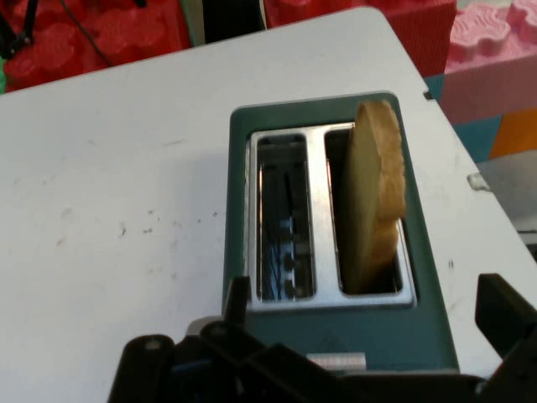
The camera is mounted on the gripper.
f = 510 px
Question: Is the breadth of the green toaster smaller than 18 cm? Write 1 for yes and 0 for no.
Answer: 1

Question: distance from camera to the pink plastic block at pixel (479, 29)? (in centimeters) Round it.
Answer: 97 cm

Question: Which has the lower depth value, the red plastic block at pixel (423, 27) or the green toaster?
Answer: the green toaster

